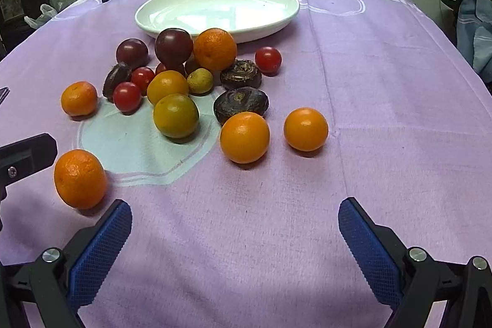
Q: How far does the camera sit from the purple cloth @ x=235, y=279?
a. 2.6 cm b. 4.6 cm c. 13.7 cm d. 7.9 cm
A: c
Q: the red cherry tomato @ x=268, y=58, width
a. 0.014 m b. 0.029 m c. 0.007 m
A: b
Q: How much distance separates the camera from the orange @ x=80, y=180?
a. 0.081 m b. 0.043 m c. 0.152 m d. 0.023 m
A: c
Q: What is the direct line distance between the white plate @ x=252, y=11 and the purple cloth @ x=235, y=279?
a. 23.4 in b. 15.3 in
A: b
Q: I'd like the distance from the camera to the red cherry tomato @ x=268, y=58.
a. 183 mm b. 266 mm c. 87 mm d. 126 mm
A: b
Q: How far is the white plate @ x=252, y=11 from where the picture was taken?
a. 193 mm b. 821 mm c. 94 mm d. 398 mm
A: d
